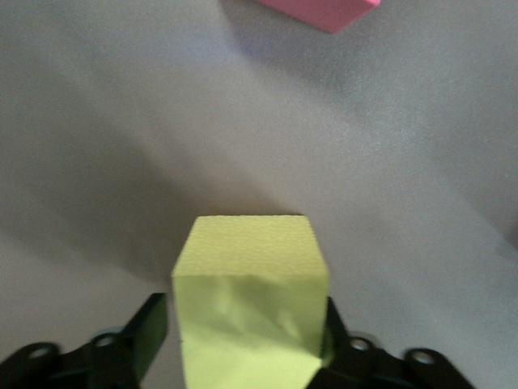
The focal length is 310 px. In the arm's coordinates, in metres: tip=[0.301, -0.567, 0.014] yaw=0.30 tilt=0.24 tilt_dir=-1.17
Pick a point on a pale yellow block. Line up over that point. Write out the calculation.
Pale yellow block: pixel (251, 277)
Going straight down, the gripper lands at: (241, 316)
Offset right in the picture ≈ 0.007 m
Offset up in the picture ≈ 0.048 m
Picture right, in the arm's axes = (cos(yaw), sin(yaw)) = (cos(0.30), sin(0.30)) = (0.955, 0.296)
Picture up, in the arm's axes = (-sin(yaw), cos(yaw)) = (-0.296, 0.955)
Move = offset right × picture right + offset up × picture up = 0.007 × (0.955, 0.296) + 0.048 × (-0.296, 0.955) = (-0.008, 0.048) m
Goal = tip + move = (0.301, -0.567) + (-0.008, 0.048) = (0.293, -0.519) m
Length of the move = √((-0.008)² + 0.048²) = 0.049 m
Lined up already (within 0.02 m)? 0.049 ≥ 0.02, so no
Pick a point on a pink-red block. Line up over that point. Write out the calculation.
Pink-red block: pixel (329, 15)
Going straight down, the gripper lands at: (241, 316)
Offset right in the picture ≈ 0.039 m
Offset up in the picture ≈ 0.139 m
Picture right, in the arm's axes = (cos(yaw), sin(yaw)) = (cos(0.30), sin(0.30)) = (0.955, 0.296)
Picture up, in the arm's axes = (-sin(yaw), cos(yaw)) = (-0.296, 0.955)
Move = offset right × picture right + offset up × picture up = 0.039 × (0.955, 0.296) + 0.139 × (-0.296, 0.955) = (-0.004, 0.144) m
Goal = tip + move = (0.301, -0.567) + (-0.004, 0.144) = (0.297, -0.423) m
Length of the move = √((-0.004)² + 0.144²) = 0.144 m
Lined up already (within 0.02 m)? 0.144 ≥ 0.02, so no
